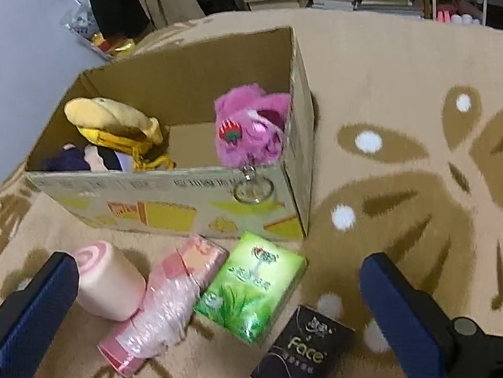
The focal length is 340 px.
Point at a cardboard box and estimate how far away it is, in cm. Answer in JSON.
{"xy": [176, 85], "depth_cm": 34.9}
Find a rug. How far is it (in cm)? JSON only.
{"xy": [494, 159], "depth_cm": 23.5}
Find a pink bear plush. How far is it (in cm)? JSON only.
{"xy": [249, 118], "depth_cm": 23.5}
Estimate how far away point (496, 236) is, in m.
0.20
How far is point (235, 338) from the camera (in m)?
0.23
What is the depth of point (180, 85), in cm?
34.8
